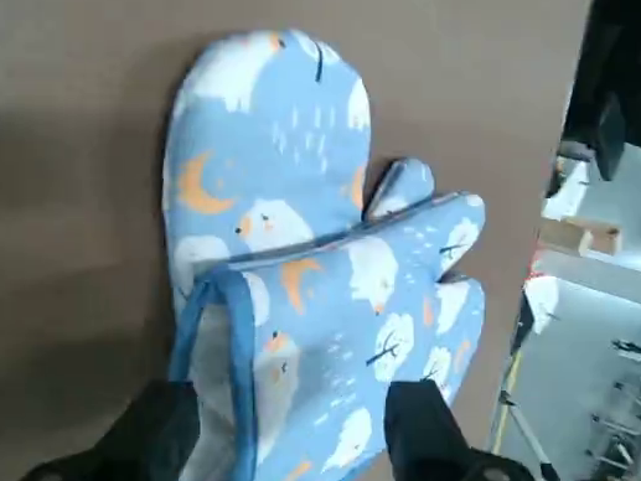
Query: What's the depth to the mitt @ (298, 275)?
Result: 19.4 cm
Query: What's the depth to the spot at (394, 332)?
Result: 24.9 cm
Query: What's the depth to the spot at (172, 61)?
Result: 18.1 cm
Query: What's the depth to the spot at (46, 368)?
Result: 17.9 cm
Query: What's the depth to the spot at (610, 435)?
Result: 488.5 cm
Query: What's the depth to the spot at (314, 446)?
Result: 22.2 cm
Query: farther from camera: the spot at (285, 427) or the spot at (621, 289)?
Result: The spot at (621, 289)
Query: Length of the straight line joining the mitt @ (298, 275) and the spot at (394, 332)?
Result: 8.0 cm
